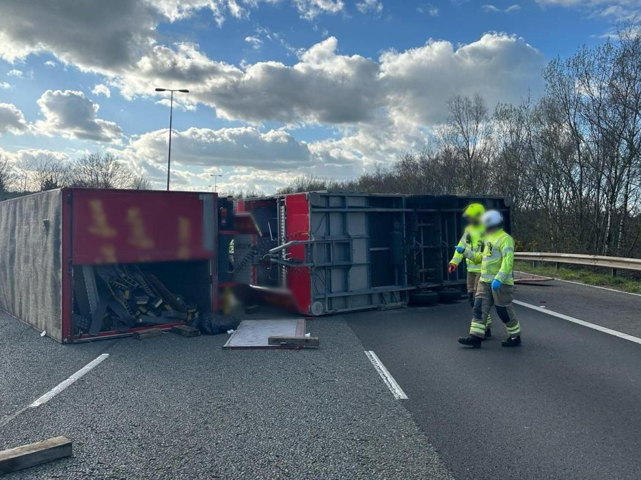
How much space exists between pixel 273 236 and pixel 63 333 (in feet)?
16.6

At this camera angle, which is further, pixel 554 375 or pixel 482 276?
pixel 482 276

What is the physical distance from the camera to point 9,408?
15.3 ft

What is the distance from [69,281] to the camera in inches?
285

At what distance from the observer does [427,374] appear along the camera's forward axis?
5789 millimetres

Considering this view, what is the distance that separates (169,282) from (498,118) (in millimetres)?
27313

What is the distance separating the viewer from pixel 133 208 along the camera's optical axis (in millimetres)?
7992

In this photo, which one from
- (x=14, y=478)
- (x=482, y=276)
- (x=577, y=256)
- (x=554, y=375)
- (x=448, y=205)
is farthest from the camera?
(x=577, y=256)

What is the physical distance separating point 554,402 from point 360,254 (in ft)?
18.7

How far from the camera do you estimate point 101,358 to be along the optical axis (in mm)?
6542

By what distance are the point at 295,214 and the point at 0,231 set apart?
635cm

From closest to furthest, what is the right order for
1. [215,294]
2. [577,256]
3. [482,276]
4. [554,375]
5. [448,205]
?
[554,375] → [482,276] → [215,294] → [448,205] → [577,256]

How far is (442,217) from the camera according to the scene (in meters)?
11.5

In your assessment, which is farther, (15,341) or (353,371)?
(15,341)

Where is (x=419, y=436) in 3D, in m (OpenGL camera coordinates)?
(0.81, -1.60, -4.04)

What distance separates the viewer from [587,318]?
9157 millimetres

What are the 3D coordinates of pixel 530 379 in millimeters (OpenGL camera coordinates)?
(2317, -1550, -5564)

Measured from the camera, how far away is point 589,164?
20.9 metres

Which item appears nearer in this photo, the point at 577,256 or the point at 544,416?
the point at 544,416

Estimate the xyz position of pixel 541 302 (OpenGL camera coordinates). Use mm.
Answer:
(4829, -1373, -10986)

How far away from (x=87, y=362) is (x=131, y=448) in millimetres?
2933

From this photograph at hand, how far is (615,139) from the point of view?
1917 cm

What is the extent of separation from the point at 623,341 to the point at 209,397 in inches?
236
